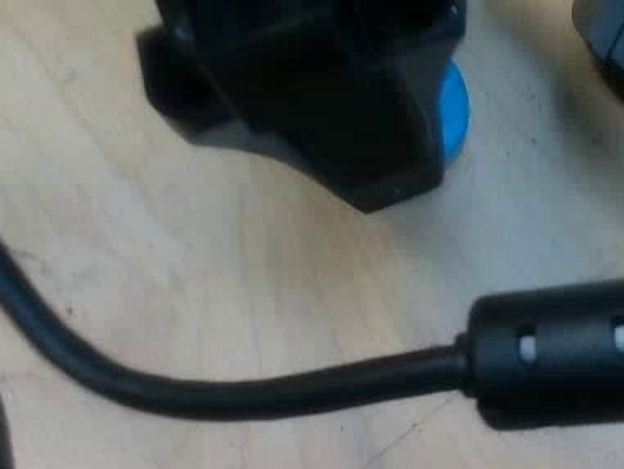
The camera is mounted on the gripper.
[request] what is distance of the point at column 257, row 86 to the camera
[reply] The point at column 257, row 86 sits about 16.3 cm away.
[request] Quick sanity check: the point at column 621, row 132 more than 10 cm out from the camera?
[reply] Yes
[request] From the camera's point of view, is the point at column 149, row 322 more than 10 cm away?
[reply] Yes
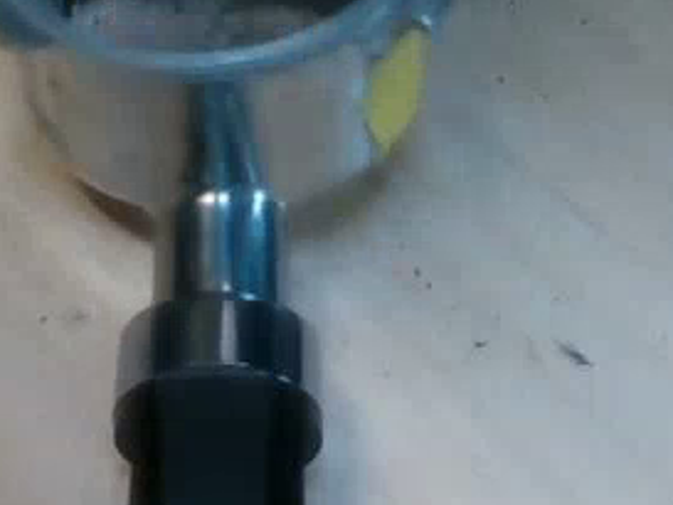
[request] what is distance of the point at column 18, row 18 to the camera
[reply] The point at column 18, row 18 sits about 18.7 cm away.
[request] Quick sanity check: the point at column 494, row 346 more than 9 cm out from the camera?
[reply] Yes
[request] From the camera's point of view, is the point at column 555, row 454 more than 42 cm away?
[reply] No
